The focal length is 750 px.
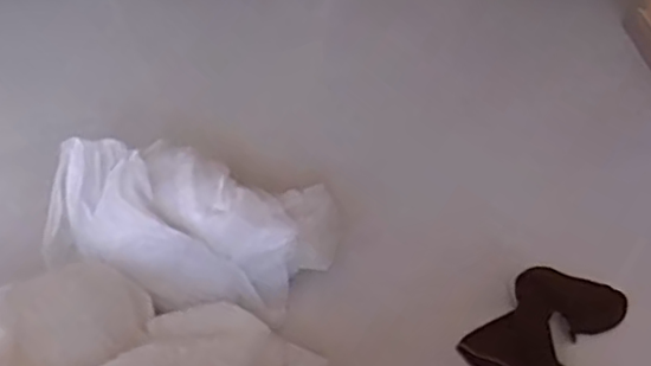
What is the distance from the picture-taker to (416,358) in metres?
0.968

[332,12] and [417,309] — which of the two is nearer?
[417,309]

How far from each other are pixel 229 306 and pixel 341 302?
152 mm

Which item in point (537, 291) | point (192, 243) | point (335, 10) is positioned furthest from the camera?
point (335, 10)

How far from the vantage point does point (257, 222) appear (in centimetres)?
95.4

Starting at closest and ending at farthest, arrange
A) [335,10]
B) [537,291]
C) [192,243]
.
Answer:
[192,243] < [537,291] < [335,10]

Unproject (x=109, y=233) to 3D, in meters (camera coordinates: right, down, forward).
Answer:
(-0.263, 0.062, 0.943)

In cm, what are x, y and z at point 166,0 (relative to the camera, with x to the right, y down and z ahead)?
(-39.5, -45.5, 188.6)

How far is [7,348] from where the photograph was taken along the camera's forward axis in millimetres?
724

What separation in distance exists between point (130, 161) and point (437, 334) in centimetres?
44.9

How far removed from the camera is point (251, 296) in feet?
3.174

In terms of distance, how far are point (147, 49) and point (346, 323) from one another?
1130 mm

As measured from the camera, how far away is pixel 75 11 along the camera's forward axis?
5.946 ft

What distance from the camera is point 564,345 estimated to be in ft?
3.195

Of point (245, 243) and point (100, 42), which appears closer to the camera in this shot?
point (245, 243)

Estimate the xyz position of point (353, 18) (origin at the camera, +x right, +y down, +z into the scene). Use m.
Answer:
(0.064, -0.375, 1.697)

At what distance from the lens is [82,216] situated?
37.69 inches

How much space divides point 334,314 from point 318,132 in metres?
0.840

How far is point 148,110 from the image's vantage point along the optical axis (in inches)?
73.07

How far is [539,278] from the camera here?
103.7 centimetres

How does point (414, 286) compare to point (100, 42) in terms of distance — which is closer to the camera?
point (414, 286)

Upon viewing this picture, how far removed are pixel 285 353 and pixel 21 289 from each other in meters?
0.294

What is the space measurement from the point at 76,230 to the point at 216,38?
1.030 metres
